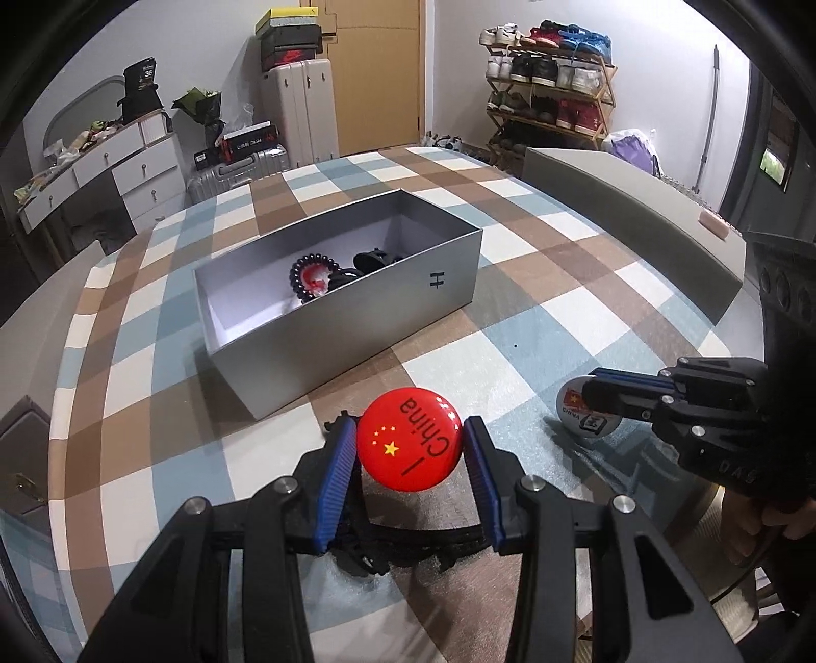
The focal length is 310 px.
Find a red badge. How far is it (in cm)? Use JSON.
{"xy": [409, 433], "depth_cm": 11.7}
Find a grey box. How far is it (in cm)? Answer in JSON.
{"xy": [273, 346], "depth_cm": 15.0}
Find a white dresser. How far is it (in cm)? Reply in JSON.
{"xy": [159, 199], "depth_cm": 102.7}
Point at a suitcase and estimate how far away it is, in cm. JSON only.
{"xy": [222, 178], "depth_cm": 100.7}
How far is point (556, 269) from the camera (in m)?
0.277
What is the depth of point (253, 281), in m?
0.214
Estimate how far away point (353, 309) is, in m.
0.170
